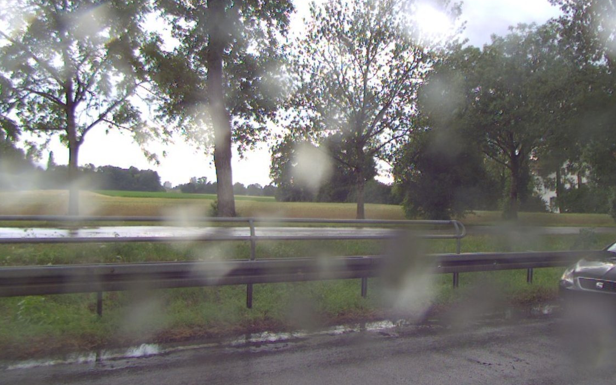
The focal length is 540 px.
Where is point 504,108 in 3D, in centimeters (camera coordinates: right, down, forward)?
(1257, -511, 3418)

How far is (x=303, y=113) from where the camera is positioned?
1211 inches

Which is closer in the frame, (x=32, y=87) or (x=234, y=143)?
(x=32, y=87)

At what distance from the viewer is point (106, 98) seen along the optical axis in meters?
21.9

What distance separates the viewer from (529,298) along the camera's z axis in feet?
29.3

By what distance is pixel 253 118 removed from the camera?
84.0ft

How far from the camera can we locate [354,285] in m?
9.22

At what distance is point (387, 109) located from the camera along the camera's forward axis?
2619 centimetres

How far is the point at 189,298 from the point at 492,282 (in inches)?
215

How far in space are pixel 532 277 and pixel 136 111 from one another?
16.8 metres

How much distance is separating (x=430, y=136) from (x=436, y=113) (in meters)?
6.39

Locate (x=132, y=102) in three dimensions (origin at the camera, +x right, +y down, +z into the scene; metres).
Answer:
(-6.88, -3.39, 21.53)

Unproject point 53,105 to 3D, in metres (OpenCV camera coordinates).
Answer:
(-9.74, -3.17, 21.06)

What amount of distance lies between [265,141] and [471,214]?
63.3 ft

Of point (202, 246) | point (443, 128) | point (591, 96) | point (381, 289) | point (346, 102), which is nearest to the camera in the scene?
point (381, 289)

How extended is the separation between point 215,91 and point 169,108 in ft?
7.66

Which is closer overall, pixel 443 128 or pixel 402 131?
pixel 443 128

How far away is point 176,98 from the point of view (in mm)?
24657

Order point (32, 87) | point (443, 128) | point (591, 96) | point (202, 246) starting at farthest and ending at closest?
point (443, 128), point (591, 96), point (32, 87), point (202, 246)

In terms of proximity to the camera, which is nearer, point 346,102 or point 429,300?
point 429,300

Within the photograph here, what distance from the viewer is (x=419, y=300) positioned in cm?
814

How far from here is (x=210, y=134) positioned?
27.8 metres

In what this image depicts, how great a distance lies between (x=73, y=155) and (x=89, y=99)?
7.28 feet
